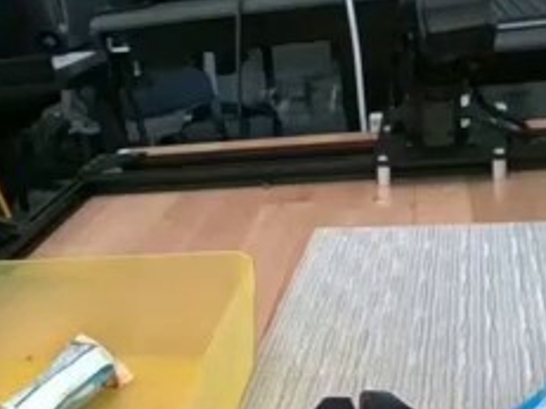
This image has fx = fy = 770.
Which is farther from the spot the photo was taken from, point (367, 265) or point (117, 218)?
Point (117, 218)
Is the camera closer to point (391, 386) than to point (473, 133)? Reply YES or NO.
YES
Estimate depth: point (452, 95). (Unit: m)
Around 0.733 meters
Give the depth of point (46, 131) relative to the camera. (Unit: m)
Around 2.312 meters
